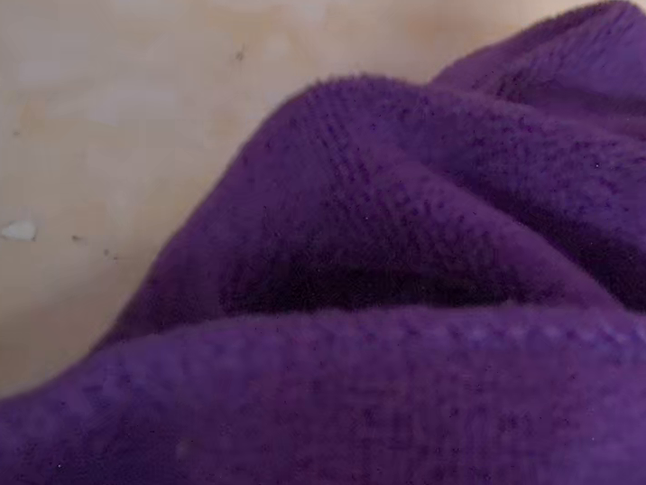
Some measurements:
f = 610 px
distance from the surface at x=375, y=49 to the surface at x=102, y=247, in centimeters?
9.4 cm.
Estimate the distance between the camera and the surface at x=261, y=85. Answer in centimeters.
18.9 cm.
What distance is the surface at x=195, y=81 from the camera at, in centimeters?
18.7 cm.
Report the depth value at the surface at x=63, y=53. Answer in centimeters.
18.5 cm.
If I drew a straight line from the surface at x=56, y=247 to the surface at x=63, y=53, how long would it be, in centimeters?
4.8 cm.
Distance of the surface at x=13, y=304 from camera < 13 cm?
No.
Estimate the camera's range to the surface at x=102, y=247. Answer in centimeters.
17.6 cm.
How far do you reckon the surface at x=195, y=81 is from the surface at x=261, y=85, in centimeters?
1.7 cm.
